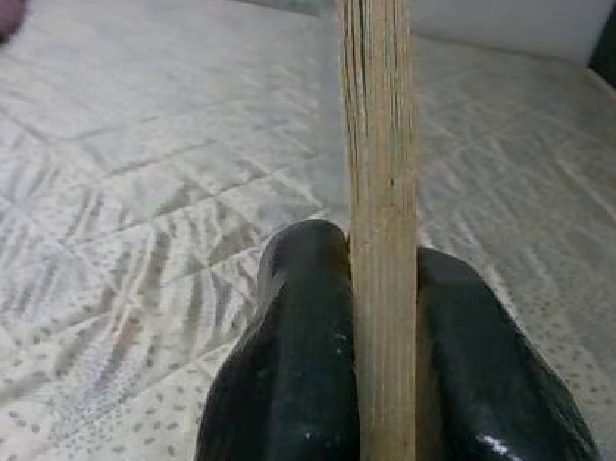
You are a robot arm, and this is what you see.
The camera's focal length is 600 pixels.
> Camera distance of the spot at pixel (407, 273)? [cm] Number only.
7.5
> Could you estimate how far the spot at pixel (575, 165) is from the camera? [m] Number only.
1.023
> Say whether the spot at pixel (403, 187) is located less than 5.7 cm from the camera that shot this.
No
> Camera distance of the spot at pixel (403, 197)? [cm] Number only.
7.8
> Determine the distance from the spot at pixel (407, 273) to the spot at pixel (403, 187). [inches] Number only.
0.5
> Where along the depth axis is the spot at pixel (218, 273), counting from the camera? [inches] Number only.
24.6
